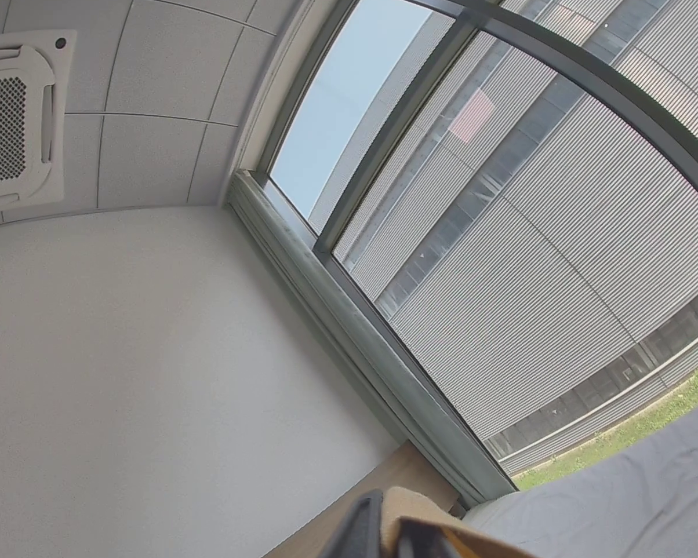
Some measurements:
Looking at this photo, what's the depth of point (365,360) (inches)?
Estimated at 56.4 in.
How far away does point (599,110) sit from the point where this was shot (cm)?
Around 82.3 cm.
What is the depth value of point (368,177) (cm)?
It's about 155.4 cm away.
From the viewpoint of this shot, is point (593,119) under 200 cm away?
yes
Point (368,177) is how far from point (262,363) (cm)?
107.5 cm
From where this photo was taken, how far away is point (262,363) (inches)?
55.7 in, roughly.
